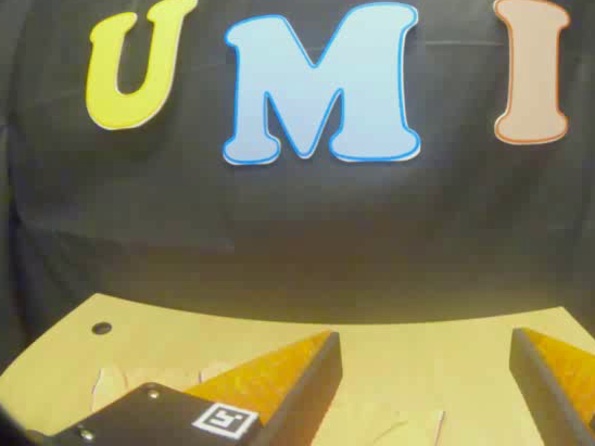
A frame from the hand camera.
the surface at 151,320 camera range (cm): 73.4
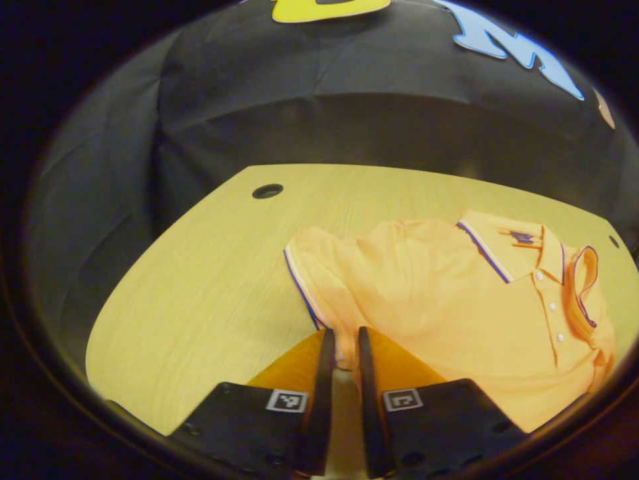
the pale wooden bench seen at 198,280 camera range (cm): 23.4
